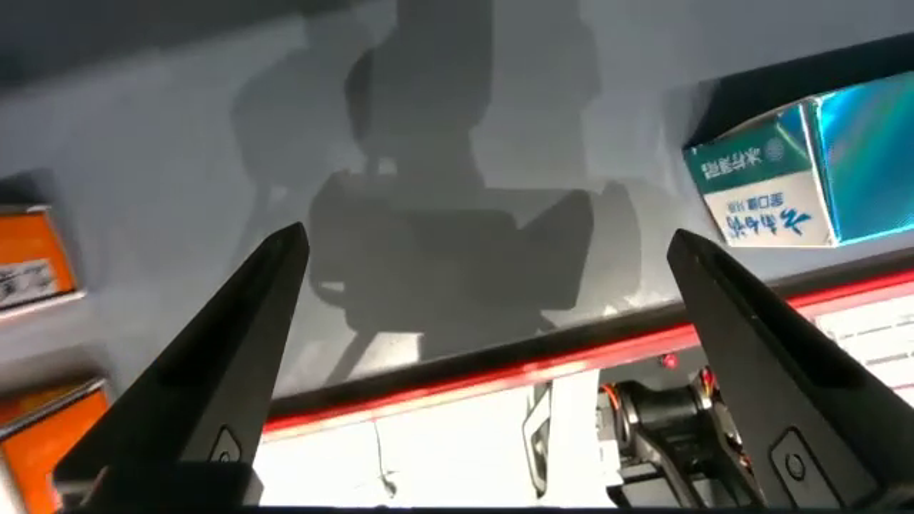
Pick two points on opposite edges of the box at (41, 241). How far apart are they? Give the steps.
Actual span ~ 3.9 cm
Endpoints: (41, 206), (41, 307)
Span in the image = 307 - 206 = 101 px
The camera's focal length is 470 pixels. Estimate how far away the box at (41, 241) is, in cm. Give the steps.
Depth = focal length * actual span / span in the image = 470 * 3.9 / 101 = 18.1 cm
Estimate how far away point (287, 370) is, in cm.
18.0
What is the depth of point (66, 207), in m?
0.17
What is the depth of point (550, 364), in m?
0.17
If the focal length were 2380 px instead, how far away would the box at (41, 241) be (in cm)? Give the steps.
Depth = focal length * actual span / span in the image = 2380 * 3.9 / 101 = 91.9 cm
